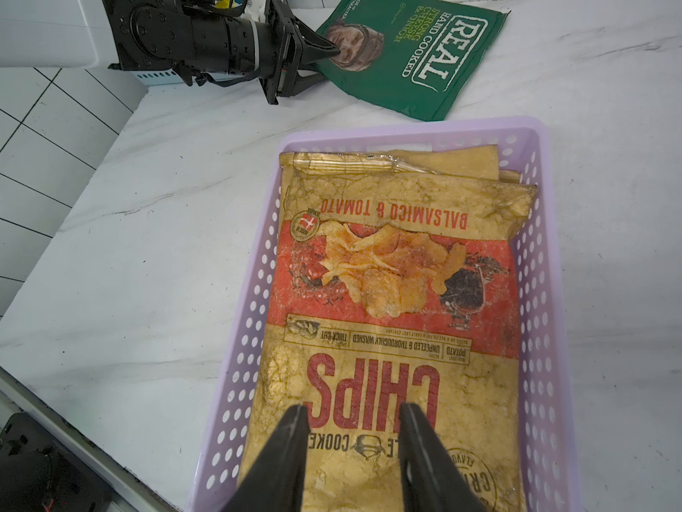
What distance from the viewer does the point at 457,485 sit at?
0.196 ft

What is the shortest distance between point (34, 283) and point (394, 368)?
1.967ft

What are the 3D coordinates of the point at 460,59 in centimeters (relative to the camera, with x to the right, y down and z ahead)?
(16.7, -25.4, 39.0)

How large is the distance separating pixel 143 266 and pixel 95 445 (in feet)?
0.699

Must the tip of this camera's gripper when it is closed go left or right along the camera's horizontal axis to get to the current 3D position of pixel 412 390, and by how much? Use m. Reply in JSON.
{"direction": "right", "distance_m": 0.054}

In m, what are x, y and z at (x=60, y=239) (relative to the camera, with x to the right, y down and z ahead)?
(-0.477, -0.026, 0.510)

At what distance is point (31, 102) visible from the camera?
0.486 m

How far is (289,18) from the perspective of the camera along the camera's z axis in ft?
1.084

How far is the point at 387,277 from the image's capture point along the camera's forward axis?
9.71 inches

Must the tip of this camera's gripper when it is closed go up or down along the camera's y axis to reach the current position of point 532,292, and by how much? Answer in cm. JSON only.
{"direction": "up", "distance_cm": 2.2}

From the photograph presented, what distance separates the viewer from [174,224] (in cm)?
44.4

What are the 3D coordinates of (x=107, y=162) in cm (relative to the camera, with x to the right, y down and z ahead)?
(-43.4, -16.2, 55.4)

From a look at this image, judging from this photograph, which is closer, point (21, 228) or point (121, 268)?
point (121, 268)

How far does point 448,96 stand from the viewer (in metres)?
0.374

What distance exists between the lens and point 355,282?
0.250 meters

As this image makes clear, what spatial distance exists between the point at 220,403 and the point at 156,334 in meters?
0.198

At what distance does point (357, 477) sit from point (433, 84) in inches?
16.98

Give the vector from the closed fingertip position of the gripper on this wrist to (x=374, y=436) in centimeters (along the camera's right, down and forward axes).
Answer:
(2.2, 8.5, 13.5)

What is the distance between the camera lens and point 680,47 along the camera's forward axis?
0.314 m

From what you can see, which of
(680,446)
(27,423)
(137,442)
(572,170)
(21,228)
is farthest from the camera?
(21,228)

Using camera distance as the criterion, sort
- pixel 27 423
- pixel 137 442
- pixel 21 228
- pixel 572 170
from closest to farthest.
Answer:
pixel 572 170
pixel 137 442
pixel 27 423
pixel 21 228

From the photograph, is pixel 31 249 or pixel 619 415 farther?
pixel 31 249

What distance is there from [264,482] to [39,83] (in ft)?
2.331

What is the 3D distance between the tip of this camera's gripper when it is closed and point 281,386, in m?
0.162

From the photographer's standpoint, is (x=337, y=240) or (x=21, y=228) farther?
(x=21, y=228)

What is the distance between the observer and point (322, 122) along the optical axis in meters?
0.431

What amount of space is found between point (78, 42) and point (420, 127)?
0.969 feet
